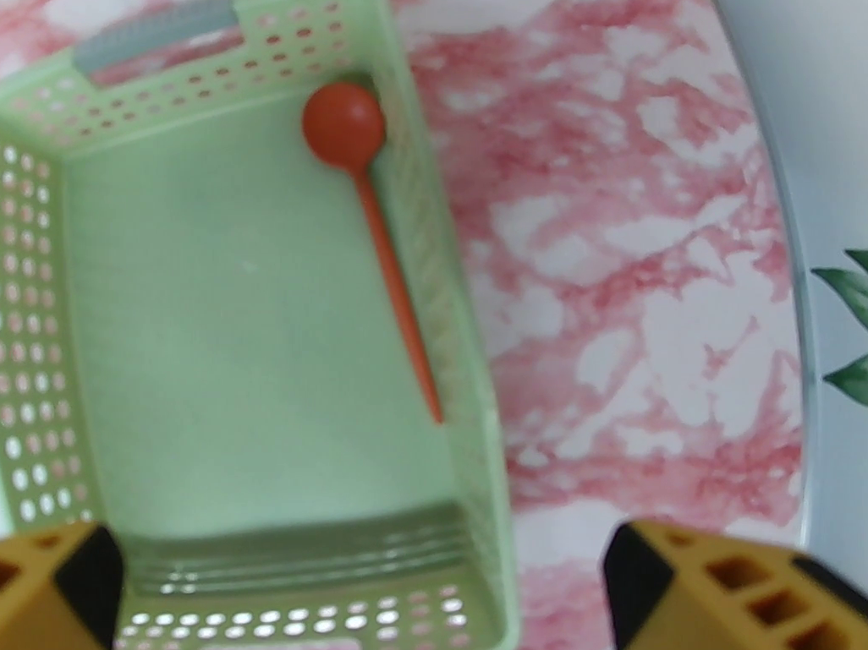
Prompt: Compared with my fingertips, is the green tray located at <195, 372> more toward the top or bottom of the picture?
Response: The green tray located at <195, 372> is closer to the top edge than the fingertips.

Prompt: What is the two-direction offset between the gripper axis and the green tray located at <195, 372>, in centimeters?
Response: Move the gripper 8.8cm to the left and 7.9cm down.

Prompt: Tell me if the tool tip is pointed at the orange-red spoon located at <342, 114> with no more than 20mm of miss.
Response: no

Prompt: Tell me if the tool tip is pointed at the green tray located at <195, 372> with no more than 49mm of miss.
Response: no

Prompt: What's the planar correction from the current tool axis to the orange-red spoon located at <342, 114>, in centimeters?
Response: Shift 1.3cm to the left and 3.9cm up.

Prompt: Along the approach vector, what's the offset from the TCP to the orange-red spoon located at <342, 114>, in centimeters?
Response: It's 22.0cm.

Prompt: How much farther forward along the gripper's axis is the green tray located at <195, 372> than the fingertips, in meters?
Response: Close to 0.171m.

